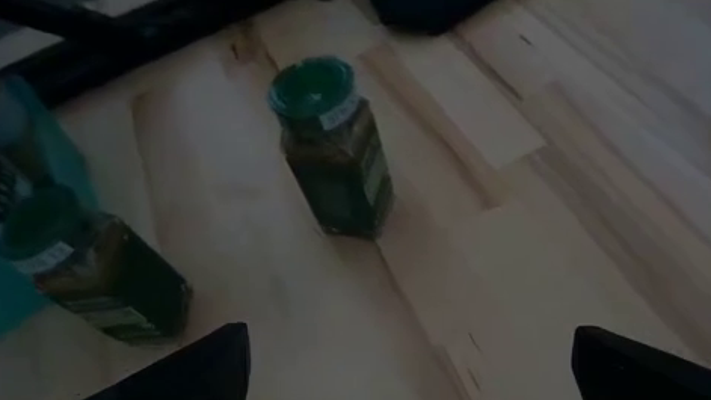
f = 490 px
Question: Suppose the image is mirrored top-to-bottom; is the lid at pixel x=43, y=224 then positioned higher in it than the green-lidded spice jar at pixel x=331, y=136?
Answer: yes

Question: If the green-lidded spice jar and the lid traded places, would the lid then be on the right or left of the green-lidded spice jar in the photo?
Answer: right

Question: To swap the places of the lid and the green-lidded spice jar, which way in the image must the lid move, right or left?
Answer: right

